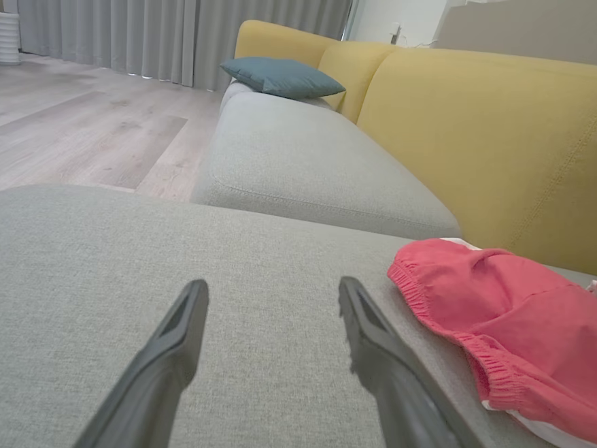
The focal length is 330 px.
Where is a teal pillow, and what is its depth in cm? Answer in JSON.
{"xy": [287, 79], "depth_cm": 152.9}
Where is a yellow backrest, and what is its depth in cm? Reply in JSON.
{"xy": [551, 145], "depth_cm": 56.9}
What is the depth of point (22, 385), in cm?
18.6
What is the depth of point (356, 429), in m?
0.204
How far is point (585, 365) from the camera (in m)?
0.238
